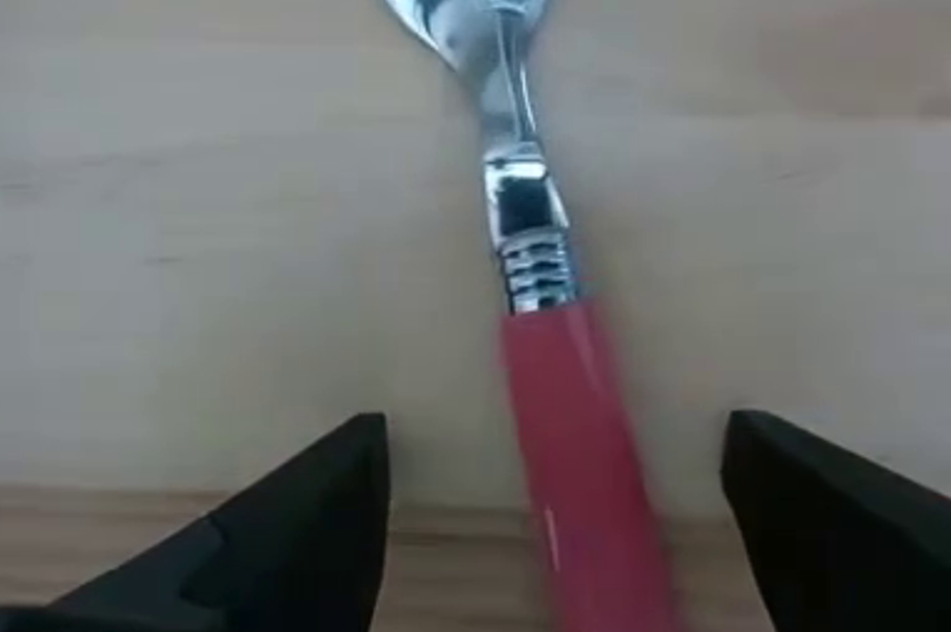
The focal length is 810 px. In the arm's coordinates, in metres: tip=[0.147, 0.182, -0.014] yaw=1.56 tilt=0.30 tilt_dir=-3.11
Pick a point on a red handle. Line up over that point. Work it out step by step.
Red handle: pixel (583, 526)
Spot straight below the gripper: (560, 450)
Error right in the picture ≈ 0.003 m
Error up in the picture ≈ -0.008 m
Picture right, in the arm's axes = (cos(yaw), sin(yaw)) = (cos(1.56), sin(1.56)) = (0.011, 1.000)
Picture up, in the arm's axes = (-sin(yaw), cos(yaw)) = (-1.000, 0.011)
Move = error right × picture right + error up × picture up = 0.003 × (0.011, 1.000) + (-0.008) × (-1.000, 0.011) = (0.008, 0.003) m
New position = tip + move = (0.147, 0.182) + (0.008, 0.003) = (0.155, 0.185) m
Distance to move = √(0.008² + 0.003²) = 0.009 m
Lined up already (within 0.02 m)? 0.009 < 0.02, so yes
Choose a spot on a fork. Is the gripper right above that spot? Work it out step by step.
Fork: pixel (541, 327)
Spot straight below the gripper: (560, 450)
Error right in the picture ≈ -0.002 m
Error up in the picture ≈ 0.018 m
Picture right, in the arm's axes = (cos(yaw), sin(yaw)) = (cos(1.56), sin(1.56)) = (0.011, 1.000)
Picture up, in the arm's axes = (-sin(yaw), cos(yaw)) = (-1.000, 0.011)
Move = error right × picture right + error up × picture up = -0.002 × (0.011, 1.000) + 0.018 × (-1.000, 0.011) = (-0.018, -0.002) m
New position = tip + move = (0.147, 0.182) + (-0.018, -0.002) = (0.129, 0.180) m
Distance to move = √((-0.018)² + (-0.002)²) = 0.018 m
Lined up (within 0.02 m)? 0.018 < 0.02, so yes
